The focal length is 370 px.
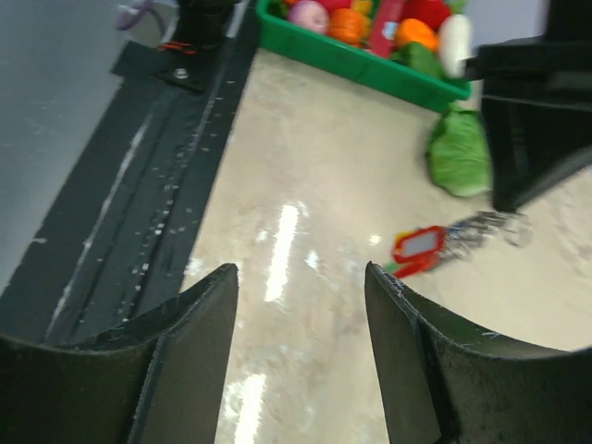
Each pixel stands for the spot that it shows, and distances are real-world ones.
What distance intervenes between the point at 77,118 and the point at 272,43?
0.30m

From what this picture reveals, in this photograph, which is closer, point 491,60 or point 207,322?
point 207,322

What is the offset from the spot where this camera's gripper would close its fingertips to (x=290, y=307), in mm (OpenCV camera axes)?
(-13, 74, 271)

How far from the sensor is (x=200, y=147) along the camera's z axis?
47.0 centimetres

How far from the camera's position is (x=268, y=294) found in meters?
0.42

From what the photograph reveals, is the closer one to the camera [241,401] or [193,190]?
[241,401]

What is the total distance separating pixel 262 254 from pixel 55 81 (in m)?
0.33

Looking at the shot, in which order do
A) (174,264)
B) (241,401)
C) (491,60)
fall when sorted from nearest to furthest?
(491,60) → (241,401) → (174,264)

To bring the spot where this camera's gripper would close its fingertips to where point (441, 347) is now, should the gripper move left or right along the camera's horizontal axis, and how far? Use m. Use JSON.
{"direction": "right", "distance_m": 0.027}

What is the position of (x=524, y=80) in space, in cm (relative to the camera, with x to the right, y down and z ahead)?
(10.5, -7.0, 17.0)

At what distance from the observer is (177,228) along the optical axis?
0.42 meters

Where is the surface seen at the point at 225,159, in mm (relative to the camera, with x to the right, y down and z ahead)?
(-102, -89, 474)

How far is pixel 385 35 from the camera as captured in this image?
60.9cm

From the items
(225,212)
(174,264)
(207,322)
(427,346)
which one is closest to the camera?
(427,346)

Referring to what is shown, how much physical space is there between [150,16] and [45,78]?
177 mm

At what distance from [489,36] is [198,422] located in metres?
0.89

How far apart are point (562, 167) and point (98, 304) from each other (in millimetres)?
390

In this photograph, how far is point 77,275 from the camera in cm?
35.9

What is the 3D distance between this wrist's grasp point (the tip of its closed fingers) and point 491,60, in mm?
136

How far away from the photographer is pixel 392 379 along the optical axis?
4.11 inches

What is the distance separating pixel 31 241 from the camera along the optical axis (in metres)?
0.36

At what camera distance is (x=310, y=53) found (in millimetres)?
567

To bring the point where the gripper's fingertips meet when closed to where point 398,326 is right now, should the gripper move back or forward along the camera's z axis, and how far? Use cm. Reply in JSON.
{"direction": "back", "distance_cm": 5.2}

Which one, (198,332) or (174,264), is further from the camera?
(174,264)

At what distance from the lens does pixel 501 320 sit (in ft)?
1.66

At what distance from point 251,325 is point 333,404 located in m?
0.12

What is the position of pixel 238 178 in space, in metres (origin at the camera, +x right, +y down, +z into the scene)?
(-0.084, -0.064, 0.469)
